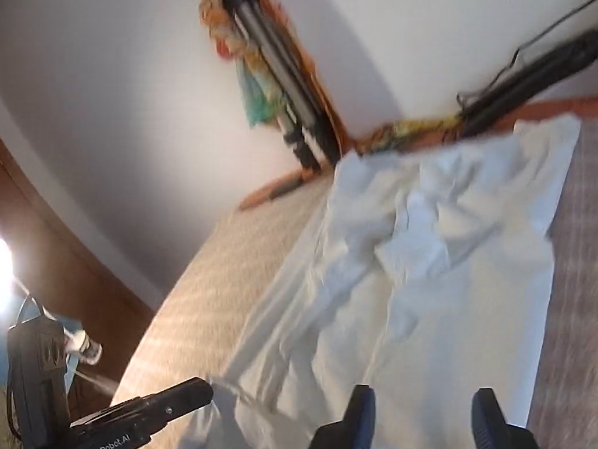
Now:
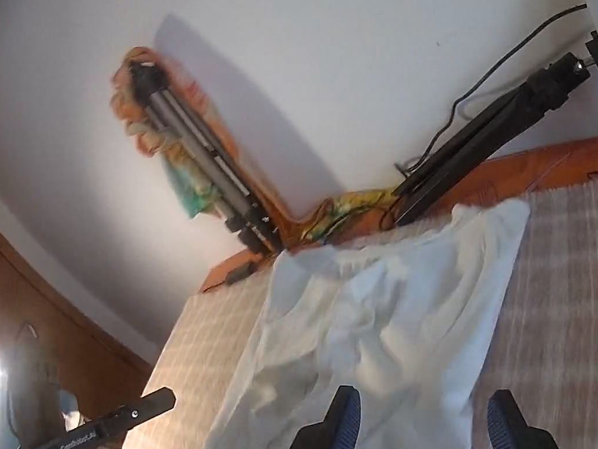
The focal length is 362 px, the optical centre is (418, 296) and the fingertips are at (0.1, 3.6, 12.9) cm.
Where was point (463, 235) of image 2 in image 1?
[527, 138]
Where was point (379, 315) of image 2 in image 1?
[456, 185]
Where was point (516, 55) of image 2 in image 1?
[572, 18]
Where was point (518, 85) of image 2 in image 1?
[572, 41]
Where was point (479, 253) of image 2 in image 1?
[543, 147]
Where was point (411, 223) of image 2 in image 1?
[474, 137]
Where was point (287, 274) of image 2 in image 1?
[355, 168]
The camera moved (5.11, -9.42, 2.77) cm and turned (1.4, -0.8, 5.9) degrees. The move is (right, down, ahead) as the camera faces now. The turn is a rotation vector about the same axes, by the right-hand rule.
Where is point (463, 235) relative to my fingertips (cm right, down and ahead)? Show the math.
In image 1: (527, 138)
Lens distortion: too large to triangulate
Depth ≈ 25.5 cm
Right of the camera = (x − centre x) × depth / focal length = (463 − 418) × 25.5 / 362 = 3.2 cm
Down from the camera = (y − centre y) × depth / focal length = (235 − 296) × 25.5 / 362 = -4.3 cm
Offset = (right, down, depth) − fingertips = (3.2, -4.3, 25.5) − (0.1, 3.6, 12.9) = (3.1, -7.9, 12.6) cm
Is that point where the fingertips would close? no
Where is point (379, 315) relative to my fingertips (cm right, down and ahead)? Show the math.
In image 1: (456, 185)
Lens distortion: small
Corrected for the turn = (456, 185) rotated by (-1.4, 0.8, -5.9) degrees = (450, 191)
Shift in y = 191 − 315 = -124 px
Pixels from centre = 191 − 296 = -105 px
Depth = (focal length × move down − pixels from centre × move ahead) / shift = (362 × (-9.42) − (-105) × 2.77) / (-124) = (-3410.04 − (-290.85)) / (-124) = -3119.19 / (-124) = 25.2 cm
Right of the camera = (x − centre x) × depth / focal length = (379 − 418) × 25.2 / 362 = -2.7 cm
Down from the camera = (y − centre y) × depth / focal length = (315 − 296) × 25.2 / 362 = 1.3 cm
Offset = (right, down, depth) − fingertips = (-2.7, 1.3, 25.2) − (0.1, 3.6, 12.9) = (-2.8, -2.3, 12.3) cm
Is that point where the fingertips would close? no
